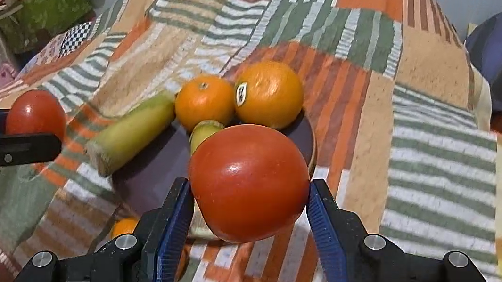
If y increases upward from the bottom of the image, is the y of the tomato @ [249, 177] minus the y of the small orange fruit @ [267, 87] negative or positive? negative
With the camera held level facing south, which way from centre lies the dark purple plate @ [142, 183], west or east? east
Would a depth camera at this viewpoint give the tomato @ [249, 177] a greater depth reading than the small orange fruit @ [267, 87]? no
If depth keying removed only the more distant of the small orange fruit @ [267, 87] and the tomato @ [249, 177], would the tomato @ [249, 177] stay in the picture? yes
